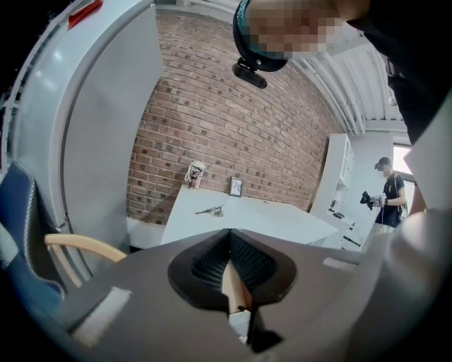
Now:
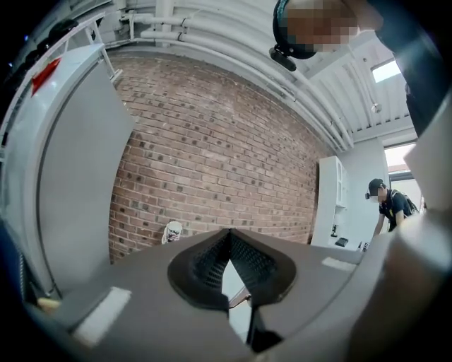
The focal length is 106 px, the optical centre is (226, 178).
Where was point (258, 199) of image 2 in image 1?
[271, 154]
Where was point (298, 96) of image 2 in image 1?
[319, 70]
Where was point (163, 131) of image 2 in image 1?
[190, 80]
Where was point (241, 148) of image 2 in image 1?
[261, 104]
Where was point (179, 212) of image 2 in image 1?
[201, 154]
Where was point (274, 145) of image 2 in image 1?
[291, 109]
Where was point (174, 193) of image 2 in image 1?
[198, 136]
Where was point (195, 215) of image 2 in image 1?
[216, 159]
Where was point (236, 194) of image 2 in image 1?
[254, 146]
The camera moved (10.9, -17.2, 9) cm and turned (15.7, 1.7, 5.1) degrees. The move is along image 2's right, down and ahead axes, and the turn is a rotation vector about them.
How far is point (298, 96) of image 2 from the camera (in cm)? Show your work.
Match in image 1: (319, 70)
Lens distortion: too large to triangulate
Estimated depth ≈ 98.6 cm
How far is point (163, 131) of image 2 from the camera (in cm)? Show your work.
Match in image 1: (190, 80)
Lens distortion: too large to triangulate
Estimated depth ≈ 65.4 cm
